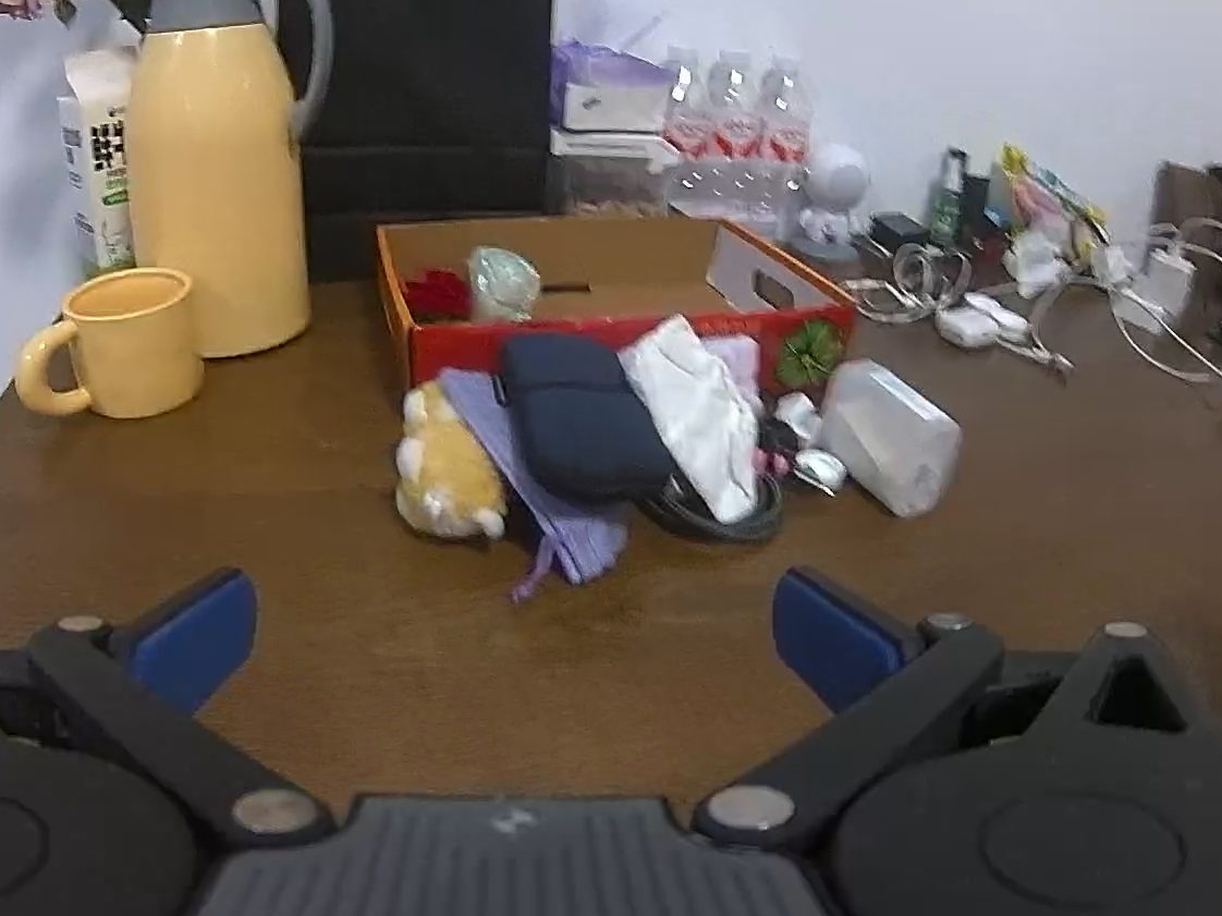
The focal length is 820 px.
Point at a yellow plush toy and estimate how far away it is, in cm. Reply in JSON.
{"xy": [453, 490], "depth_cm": 39.6}
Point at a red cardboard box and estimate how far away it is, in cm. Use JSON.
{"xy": [616, 279], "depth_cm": 75.3}
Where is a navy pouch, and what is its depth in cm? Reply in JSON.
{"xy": [586, 436], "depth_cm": 39.5}
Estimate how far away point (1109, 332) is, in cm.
73.6
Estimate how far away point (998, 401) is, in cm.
58.6
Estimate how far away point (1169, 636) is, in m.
0.337
